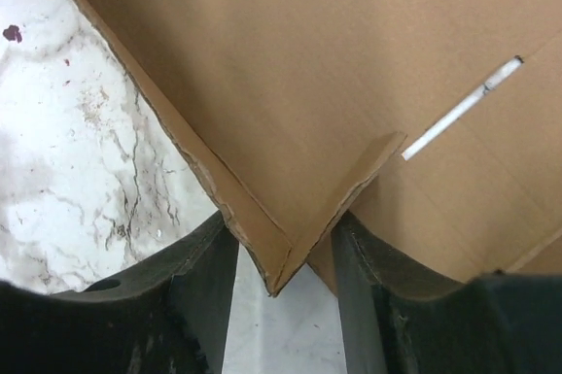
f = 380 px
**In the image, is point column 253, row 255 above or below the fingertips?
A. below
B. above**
A.

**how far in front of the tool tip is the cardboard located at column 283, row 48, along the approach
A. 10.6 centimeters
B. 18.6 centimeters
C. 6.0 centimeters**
C.

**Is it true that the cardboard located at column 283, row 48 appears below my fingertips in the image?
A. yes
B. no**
B.

